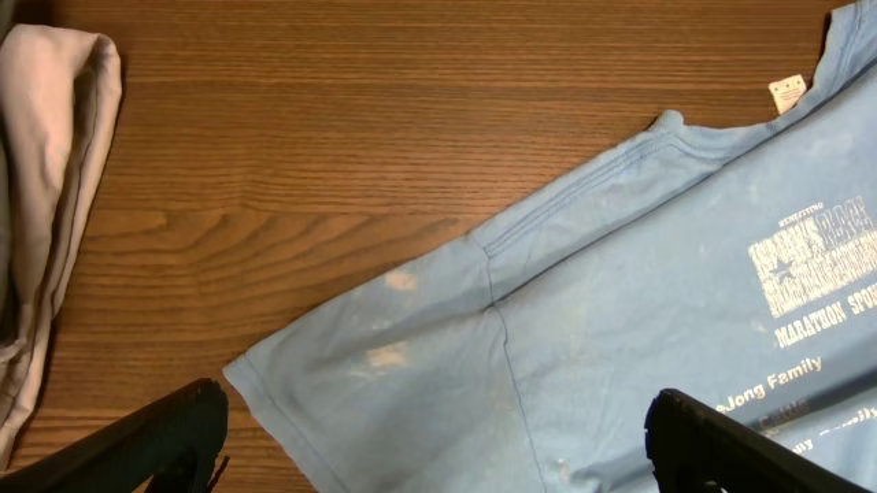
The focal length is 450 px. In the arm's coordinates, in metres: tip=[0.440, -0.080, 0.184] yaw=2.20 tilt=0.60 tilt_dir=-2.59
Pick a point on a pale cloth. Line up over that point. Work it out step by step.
Pale cloth: pixel (48, 178)
Where the gripper would land: (423, 342)
Error right in the picture ≈ -0.213 m
Error up in the picture ≈ 0.091 m
Picture right, in the arm's axes = (cos(yaw), sin(yaw)) = (cos(2.20), sin(2.20)) = (-0.589, 0.808)
Picture up, in the arm's axes = (-sin(yaw), cos(yaw)) = (-0.808, -0.589)
Move = error right × picture right + error up × picture up = -0.213 × (-0.589, 0.808) + 0.091 × (-0.808, -0.589) = (0.052, -0.226) m
New position = tip + move = (0.440, -0.080) + (0.052, -0.226) = (0.492, -0.306) m
Length of the move = √(0.052² + (-0.226)²) = 0.232 m
Lined up to begin with (within 0.02 m)? 0.232 ≥ 0.02, so no
